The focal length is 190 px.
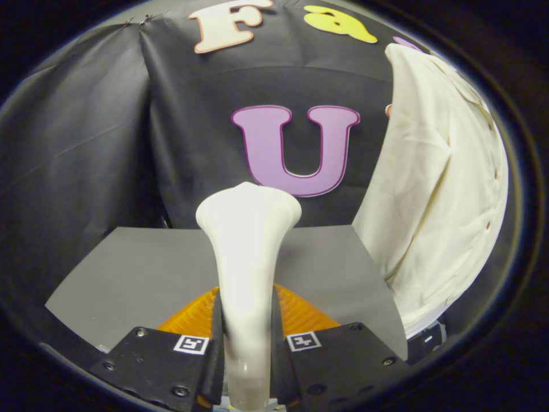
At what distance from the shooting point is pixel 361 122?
0.416m

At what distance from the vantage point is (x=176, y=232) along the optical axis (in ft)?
0.984

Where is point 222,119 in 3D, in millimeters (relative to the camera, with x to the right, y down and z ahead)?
(-125, -254, 418)

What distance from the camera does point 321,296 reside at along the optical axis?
0.182m

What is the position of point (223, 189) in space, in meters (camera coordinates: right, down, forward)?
(-0.144, -0.056, 0.514)

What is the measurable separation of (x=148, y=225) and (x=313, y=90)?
0.588m

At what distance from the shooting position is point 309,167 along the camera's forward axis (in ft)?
1.608

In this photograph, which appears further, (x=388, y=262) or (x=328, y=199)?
(x=328, y=199)

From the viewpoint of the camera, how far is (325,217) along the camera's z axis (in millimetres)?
565

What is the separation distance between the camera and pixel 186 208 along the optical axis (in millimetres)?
495

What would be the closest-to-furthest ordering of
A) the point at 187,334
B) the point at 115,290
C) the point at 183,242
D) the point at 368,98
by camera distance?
the point at 187,334
the point at 115,290
the point at 183,242
the point at 368,98

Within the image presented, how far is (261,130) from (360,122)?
0.884 feet

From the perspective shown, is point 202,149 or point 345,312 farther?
point 202,149

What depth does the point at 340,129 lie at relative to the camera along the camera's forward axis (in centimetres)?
42.7

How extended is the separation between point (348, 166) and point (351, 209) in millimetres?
153

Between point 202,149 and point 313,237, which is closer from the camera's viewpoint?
point 313,237

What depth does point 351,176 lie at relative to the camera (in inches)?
19.79

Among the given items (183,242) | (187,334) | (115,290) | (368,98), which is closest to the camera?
(187,334)

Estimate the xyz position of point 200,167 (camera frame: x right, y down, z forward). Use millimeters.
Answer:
(-200, -122, 476)

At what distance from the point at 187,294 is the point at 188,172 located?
15.46 inches

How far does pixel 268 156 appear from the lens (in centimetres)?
47.6

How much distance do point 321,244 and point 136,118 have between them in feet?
1.638

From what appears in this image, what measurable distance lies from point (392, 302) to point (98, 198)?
22.12 inches
